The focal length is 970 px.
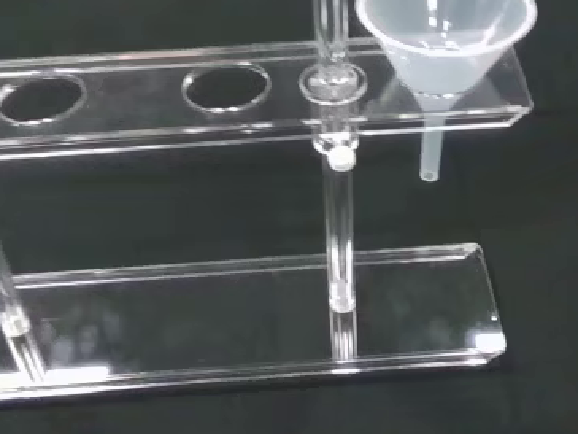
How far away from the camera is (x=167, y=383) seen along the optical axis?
597 millimetres

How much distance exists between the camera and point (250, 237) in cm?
68.9

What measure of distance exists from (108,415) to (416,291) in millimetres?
210

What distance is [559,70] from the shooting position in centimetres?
81.8

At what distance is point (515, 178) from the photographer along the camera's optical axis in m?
0.72

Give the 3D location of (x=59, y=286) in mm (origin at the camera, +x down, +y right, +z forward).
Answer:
(47, -154, 662)

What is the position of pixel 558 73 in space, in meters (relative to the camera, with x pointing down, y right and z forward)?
(-0.122, 0.229, 0.816)

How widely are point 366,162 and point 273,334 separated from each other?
18.4cm

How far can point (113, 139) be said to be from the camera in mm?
482

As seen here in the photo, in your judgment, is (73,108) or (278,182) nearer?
(73,108)

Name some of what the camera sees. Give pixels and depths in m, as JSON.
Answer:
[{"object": "funnel", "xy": [446, 27], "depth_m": 0.515}, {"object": "stand", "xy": [180, 325], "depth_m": 0.631}]

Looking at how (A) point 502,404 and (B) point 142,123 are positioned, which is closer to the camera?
(B) point 142,123

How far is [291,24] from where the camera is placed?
0.90m

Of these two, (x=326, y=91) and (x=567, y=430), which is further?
(x=567, y=430)

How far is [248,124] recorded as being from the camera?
483 mm

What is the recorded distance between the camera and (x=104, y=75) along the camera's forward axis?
523 millimetres

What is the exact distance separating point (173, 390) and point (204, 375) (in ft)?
0.07

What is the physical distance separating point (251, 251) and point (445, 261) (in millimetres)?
134
